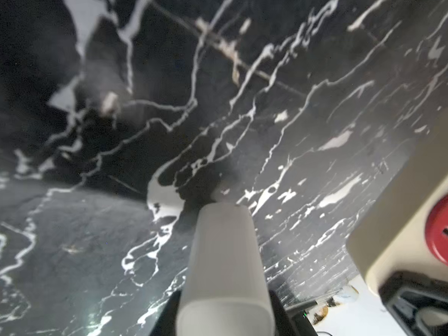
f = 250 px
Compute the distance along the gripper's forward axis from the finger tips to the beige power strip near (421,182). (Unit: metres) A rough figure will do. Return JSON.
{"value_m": 0.03}

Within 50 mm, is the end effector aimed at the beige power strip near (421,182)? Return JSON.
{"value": false}

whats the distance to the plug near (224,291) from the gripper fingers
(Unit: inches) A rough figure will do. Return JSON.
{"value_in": 1}

